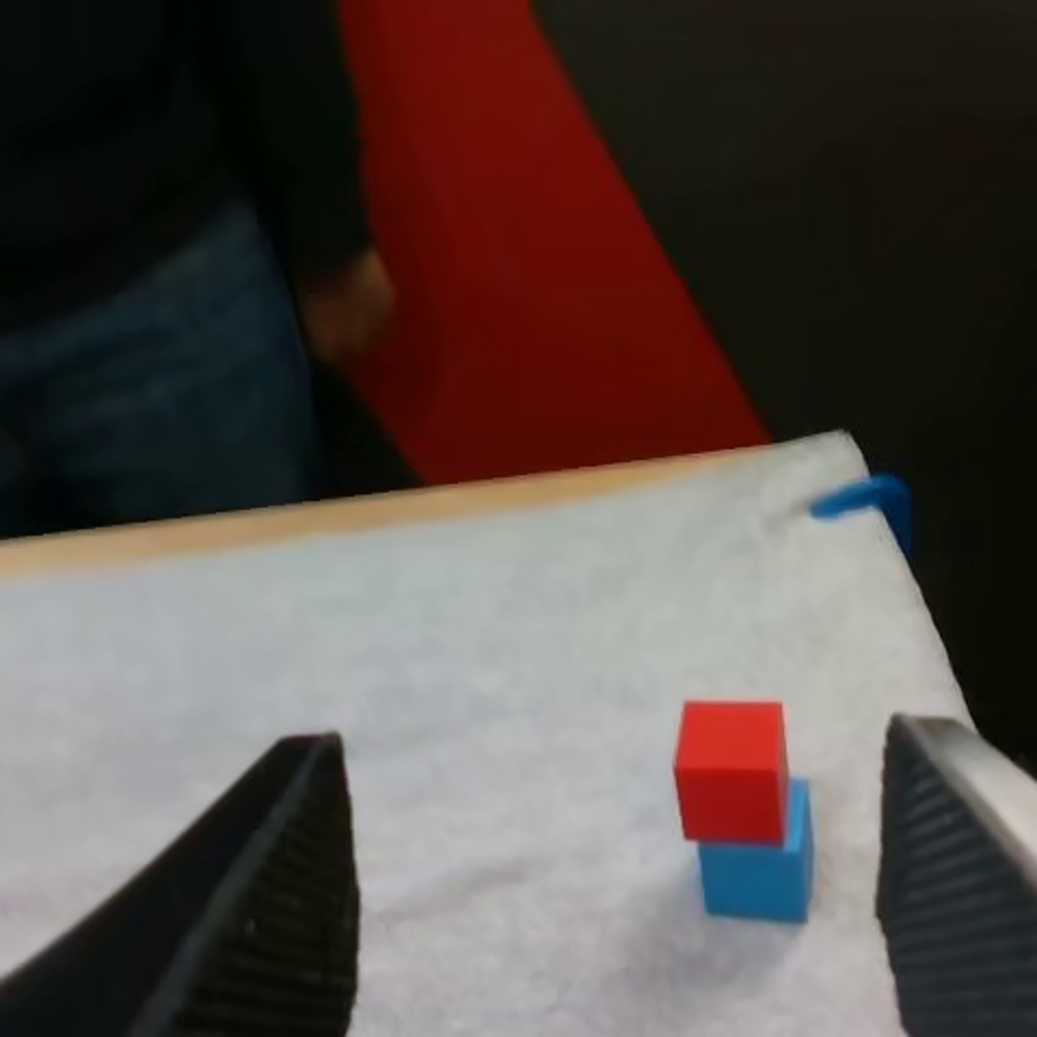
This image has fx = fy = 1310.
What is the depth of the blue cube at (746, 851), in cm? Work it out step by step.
Physical size ≈ 4.4 cm
Opposite edges: (698, 851), (813, 851)
Size in pixels = 813 − 698 = 115 px
Distance from the camera = focal length × physical size / size in pixels = 1310 × 4.4 / 115 = 50.1 cm
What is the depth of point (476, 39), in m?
0.946
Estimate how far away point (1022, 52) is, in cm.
96.2
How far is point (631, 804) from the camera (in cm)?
58.4
